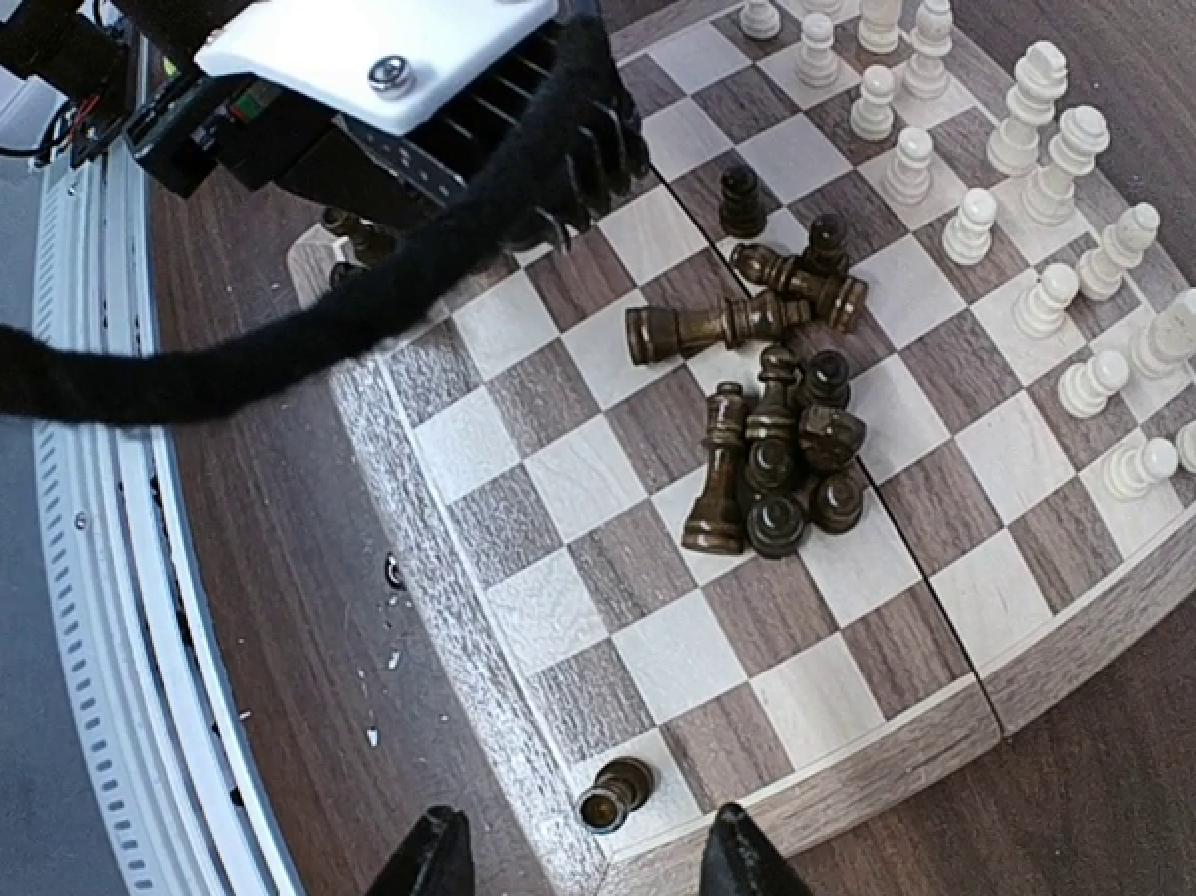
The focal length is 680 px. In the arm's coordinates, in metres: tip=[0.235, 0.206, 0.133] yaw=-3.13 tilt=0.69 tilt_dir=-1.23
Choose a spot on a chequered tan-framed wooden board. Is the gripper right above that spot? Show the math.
Chequered tan-framed wooden board: at (813, 687)
Spot straight below the gripper: (672, 738)
Gap right in the picture ≈ 0.041 m
Gap up in the picture ≈ 0.014 m
Picture right, in the arm's axes = (cos(yaw), sin(yaw)) = (cos(-3.13), sin(-3.13)) = (-1.000, -0.012)
Picture up, in the arm's axes = (-sin(yaw), cos(yaw)) = (0.012, -1.000)
Move = gap right × picture right + gap up × picture up = 0.041 × (-1.000, -0.012) + 0.014 × (0.012, -1.000) = (-0.041, -0.014) m
Target = tip + move = (0.235, 0.206) + (-0.041, -0.014) = (0.194, 0.192) m
Length of the move = √((-0.041)² + (-0.014)²) = 0.043 m
Lined up (within 0.02 m)? 0.043 ≥ 0.02, so no
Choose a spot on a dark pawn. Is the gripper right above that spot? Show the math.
Dark pawn: at (743, 218)
Spot straight below the gripper: (672, 738)
Gap right in the picture ≈ 0.033 m
Gap up in the picture ≈ 0.154 m
Picture right, in the arm's axes = (cos(yaw), sin(yaw)) = (cos(-3.13), sin(-3.13)) = (-1.000, -0.012)
Picture up, in the arm's axes = (-sin(yaw), cos(yaw)) = (0.012, -1.000)
Move = gap right × picture right + gap up × picture up = 0.033 × (-1.000, -0.012) + 0.154 × (0.012, -1.000) = (-0.031, -0.154) m
Target = tip + move = (0.235, 0.206) + (-0.031, -0.154) = (0.204, 0.052) m
Length of the move = √((-0.031)² + (-0.154)²) = 0.157 m
Lined up (within 0.02 m)? 0.157 ≥ 0.02, so no
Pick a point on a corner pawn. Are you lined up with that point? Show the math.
Corner pawn: at (969, 234)
Spot straight below the gripper: (672, 738)
Gap right in the picture ≈ 0.103 m
Gap up in the picture ≈ 0.140 m
Picture right, in the arm's axes = (cos(yaw), sin(yaw)) = (cos(-3.13), sin(-3.13)) = (-1.000, -0.012)
Picture up, in the arm's axes = (-sin(yaw), cos(yaw)) = (0.012, -1.000)
Move = gap right × picture right + gap up × picture up = 0.103 × (-1.000, -0.012) + 0.140 × (0.012, -1.000) = (-0.101, -0.141) m
Target = tip + move = (0.235, 0.206) + (-0.101, -0.141) = (0.134, 0.065) m
Length of the move = √((-0.101)² + (-0.141)²) = 0.173 m
Lined up (within 0.02 m)? 0.173 ≥ 0.02, so no
